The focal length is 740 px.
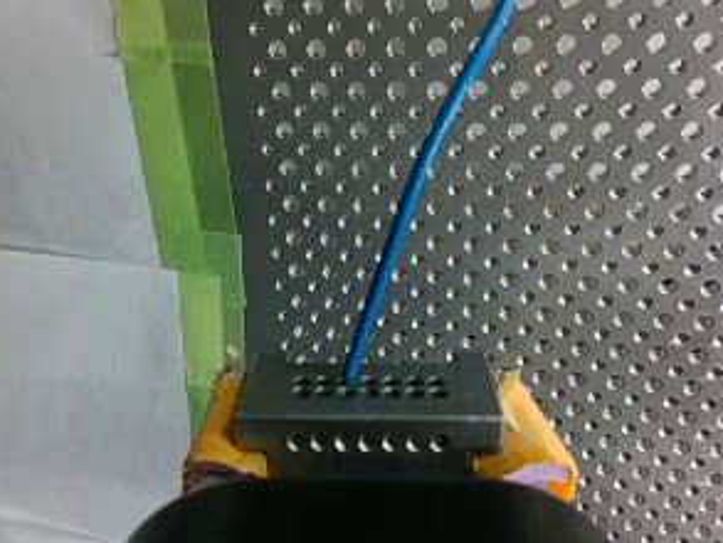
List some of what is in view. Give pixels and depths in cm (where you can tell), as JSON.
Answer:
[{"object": "plate", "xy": [551, 223], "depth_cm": 38.5}, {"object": "blue cable", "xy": [413, 201]}, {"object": "grey connector", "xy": [371, 401]}]

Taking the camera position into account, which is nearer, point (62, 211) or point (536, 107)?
point (536, 107)

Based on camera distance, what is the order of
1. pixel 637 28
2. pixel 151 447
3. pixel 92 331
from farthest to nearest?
pixel 151 447
pixel 92 331
pixel 637 28

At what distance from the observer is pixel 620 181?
1.214ft

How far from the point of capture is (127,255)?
1.456 feet

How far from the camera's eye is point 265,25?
0.372m

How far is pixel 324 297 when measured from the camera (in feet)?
1.404

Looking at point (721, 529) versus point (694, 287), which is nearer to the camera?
point (694, 287)

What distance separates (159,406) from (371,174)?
220mm

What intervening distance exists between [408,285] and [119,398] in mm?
220

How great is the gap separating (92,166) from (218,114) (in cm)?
8.5

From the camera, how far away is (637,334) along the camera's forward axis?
15.93 inches

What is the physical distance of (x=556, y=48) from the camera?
351 millimetres

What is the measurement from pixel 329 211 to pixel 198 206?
7.6 centimetres

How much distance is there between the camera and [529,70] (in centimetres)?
35.7

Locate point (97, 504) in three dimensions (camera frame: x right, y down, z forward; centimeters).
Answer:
(-19.6, 17.3, 54.7)

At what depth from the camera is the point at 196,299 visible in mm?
446

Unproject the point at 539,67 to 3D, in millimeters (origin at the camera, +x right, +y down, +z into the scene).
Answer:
(85, -97, 360)
